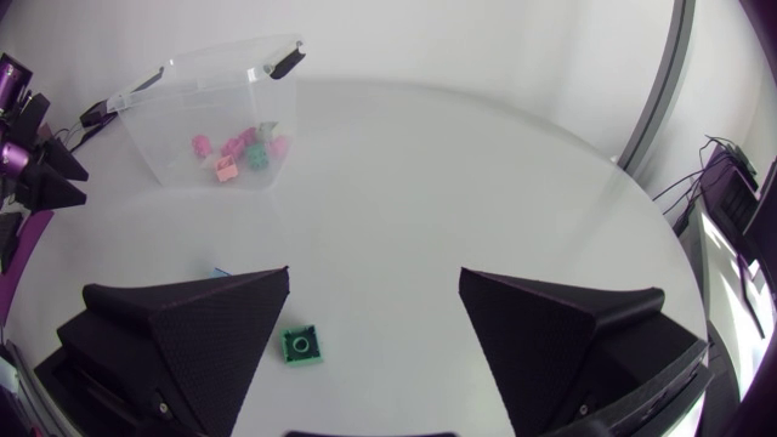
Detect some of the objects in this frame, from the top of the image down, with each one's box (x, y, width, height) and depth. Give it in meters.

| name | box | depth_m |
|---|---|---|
| clear plastic box | [107, 35, 198, 154] | 0.269 |
| pink toy block | [238, 127, 19, 19] | 0.295 |
| pink toy block | [192, 135, 20, 23] | 0.302 |
| pink toy block | [267, 136, 21, 22] | 0.364 |
| pink toy block | [221, 138, 25, 22] | 0.308 |
| green toy block | [246, 143, 22, 27] | 0.325 |
| pink toy block | [215, 154, 23, 28] | 0.336 |
| green toy block | [282, 325, 41, 42] | 0.207 |

